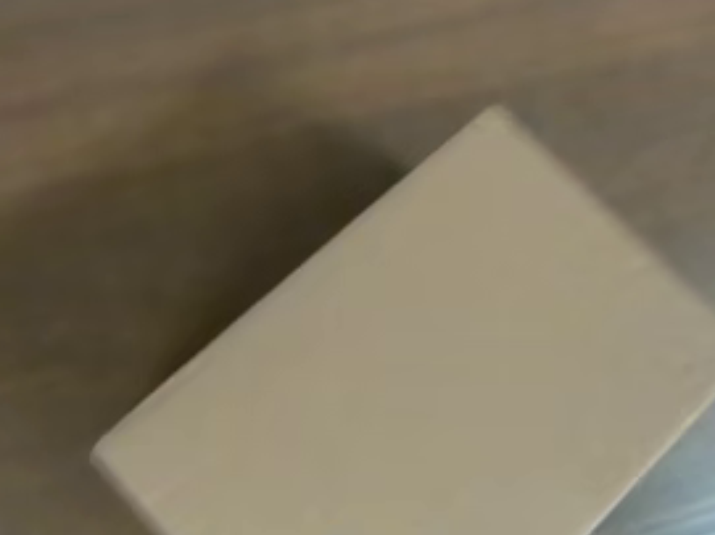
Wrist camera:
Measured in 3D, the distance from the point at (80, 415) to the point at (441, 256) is 18 cm.
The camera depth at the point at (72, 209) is 40 cm.
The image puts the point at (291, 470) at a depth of 30 cm.
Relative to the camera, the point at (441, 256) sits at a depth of 32 cm.
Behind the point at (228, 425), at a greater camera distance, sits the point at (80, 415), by 9 cm.
